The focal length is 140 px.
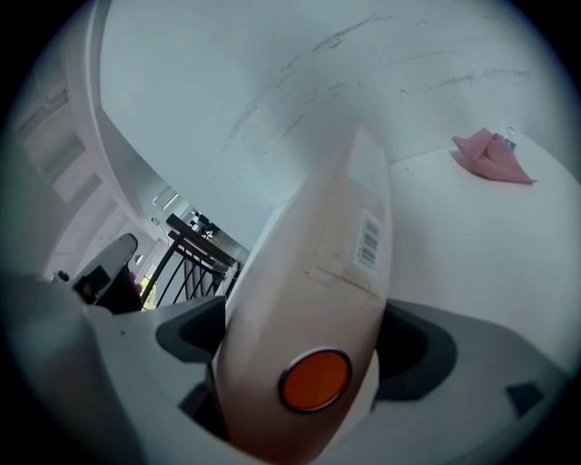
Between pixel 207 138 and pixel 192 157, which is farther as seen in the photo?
pixel 192 157

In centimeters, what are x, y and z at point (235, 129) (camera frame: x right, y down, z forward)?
(-16.6, -29.2, 32.0)

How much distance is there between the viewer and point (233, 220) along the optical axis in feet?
2.417

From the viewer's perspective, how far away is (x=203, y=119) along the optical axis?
30.6cm

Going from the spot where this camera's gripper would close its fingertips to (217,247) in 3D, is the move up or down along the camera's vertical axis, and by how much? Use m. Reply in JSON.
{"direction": "down", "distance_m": 0.194}

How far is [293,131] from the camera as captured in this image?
0.291 m

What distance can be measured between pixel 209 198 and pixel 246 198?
263mm

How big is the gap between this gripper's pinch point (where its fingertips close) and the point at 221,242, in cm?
447.2

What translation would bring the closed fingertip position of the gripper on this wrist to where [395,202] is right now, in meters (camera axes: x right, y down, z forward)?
(0.203, -0.109, 0.121)

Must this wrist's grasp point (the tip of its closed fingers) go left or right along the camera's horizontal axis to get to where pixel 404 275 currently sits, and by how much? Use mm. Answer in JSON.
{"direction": "right", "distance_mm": 163}

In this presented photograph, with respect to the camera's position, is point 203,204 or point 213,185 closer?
point 213,185

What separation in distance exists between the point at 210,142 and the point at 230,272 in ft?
6.773

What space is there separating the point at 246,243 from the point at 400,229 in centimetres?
91.2

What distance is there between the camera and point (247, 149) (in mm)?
366

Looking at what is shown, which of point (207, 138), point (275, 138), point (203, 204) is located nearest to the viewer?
point (275, 138)

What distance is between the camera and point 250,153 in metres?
0.374

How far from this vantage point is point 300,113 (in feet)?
0.825

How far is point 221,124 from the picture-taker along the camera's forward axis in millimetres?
315

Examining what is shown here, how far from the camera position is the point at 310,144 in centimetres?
30.6

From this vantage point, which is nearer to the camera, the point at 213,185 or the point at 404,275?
the point at 404,275

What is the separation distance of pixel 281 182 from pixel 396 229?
1.142 ft

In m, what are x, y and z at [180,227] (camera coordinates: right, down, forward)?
(-1.579, -0.059, 1.588)

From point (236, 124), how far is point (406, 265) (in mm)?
495

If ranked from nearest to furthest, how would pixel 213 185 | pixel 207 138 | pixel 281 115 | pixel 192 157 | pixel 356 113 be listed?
pixel 356 113 → pixel 281 115 → pixel 207 138 → pixel 192 157 → pixel 213 185

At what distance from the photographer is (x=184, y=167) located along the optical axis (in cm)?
50.3

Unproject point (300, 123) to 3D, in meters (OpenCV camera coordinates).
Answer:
(0.016, -0.253, 0.270)

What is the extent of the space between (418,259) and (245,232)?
0.812 m
